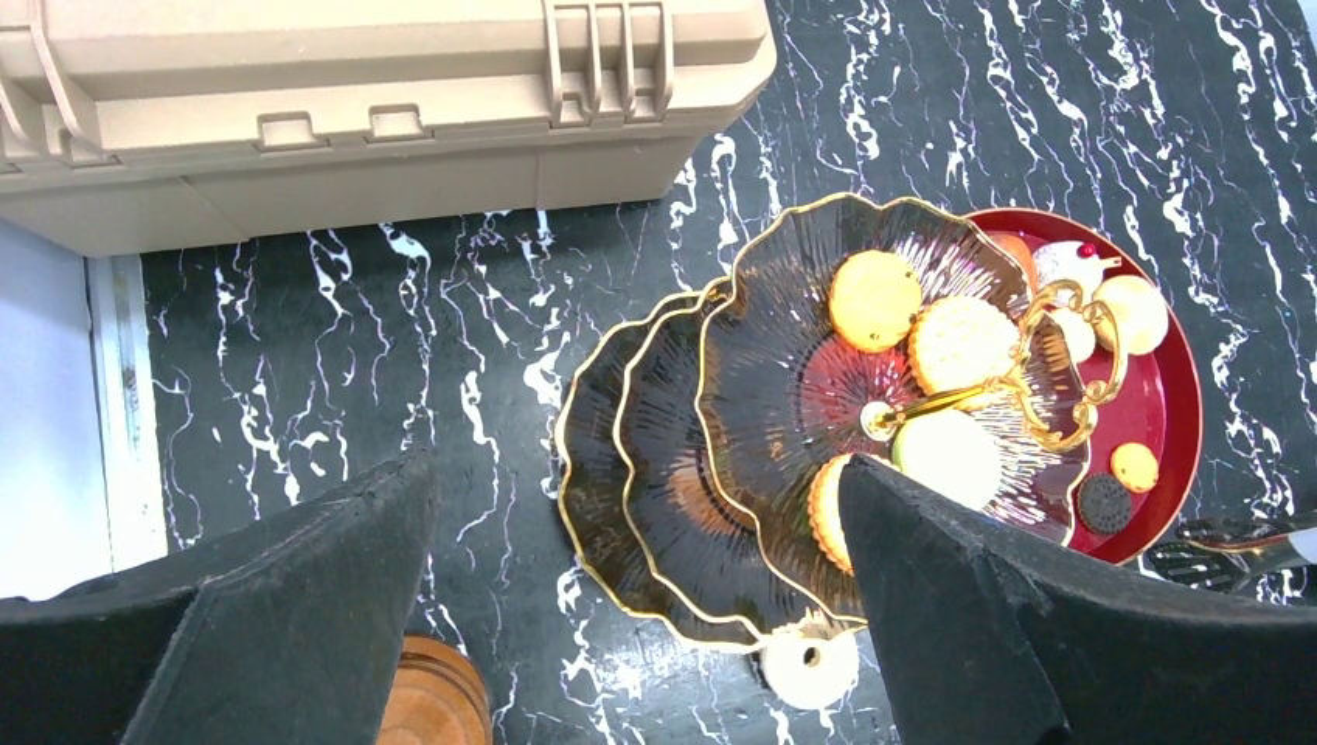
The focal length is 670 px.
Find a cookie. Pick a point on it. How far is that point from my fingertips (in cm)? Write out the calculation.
Where the fingertips would meet: at (635, 459), depth ~ 14.9 cm
Cookie: at (875, 295), depth ~ 27.4 cm
Forward = object depth - fingertip depth = 27.4 - 14.9 = 12.5 cm
Right of the fingertips ~ 9.6 cm
Down from the fingertips ~ -5.2 cm
Distance = sqrt(forward**2 + right**2 + down**2) = sqrt(12.5**2 + 9.6**2 + (-5.2)**2) = 16.6 cm
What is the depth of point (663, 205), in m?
0.53
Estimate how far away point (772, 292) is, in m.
0.26
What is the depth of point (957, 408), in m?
0.28
